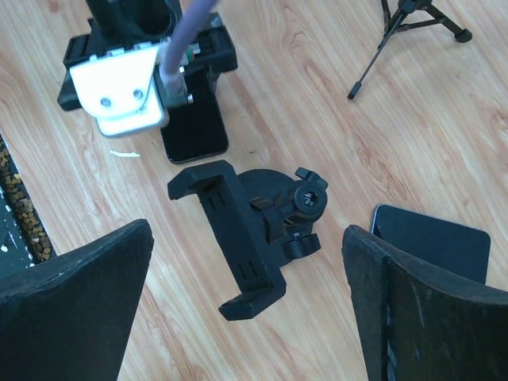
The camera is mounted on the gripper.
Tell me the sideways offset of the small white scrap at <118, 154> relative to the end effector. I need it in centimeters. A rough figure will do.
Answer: Approximately 15 cm to the left.
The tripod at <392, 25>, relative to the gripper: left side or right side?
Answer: Right, no doubt.
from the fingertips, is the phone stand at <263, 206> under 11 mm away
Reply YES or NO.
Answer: NO.
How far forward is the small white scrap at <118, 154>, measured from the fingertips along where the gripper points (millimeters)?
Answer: The small white scrap at <118, 154>: 195 mm.
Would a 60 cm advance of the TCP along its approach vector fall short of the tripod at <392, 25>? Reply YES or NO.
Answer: NO.
